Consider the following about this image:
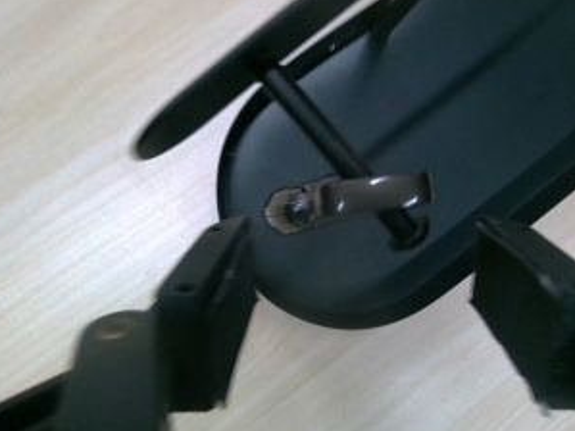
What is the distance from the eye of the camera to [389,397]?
258 mm

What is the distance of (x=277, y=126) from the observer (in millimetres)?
248

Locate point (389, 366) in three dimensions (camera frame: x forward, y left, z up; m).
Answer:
(0.258, -0.065, -0.095)

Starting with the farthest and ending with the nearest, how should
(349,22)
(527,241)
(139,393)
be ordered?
1. (349,22)
2. (527,241)
3. (139,393)

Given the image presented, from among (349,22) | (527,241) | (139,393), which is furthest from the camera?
(349,22)

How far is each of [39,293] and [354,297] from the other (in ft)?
0.599

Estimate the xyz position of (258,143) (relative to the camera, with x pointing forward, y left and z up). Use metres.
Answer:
(0.248, 0.016, 0.042)

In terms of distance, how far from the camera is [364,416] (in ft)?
0.848

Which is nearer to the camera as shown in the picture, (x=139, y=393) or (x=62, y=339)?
(x=139, y=393)

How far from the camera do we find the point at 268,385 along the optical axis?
256mm

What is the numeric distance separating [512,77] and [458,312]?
152 millimetres

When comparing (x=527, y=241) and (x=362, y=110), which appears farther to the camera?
(x=362, y=110)

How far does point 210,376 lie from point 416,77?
22.6cm

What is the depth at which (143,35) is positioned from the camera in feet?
0.803

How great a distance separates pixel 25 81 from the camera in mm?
244

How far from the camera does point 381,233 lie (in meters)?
0.253

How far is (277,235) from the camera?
0.251 m

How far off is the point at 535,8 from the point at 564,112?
67mm

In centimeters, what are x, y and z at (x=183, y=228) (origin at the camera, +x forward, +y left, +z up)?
(25.0, 6.0, -0.7)

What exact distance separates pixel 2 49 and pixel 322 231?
8.01 inches

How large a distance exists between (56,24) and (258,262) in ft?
0.571

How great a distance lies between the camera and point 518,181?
253mm

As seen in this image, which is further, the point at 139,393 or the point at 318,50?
the point at 318,50
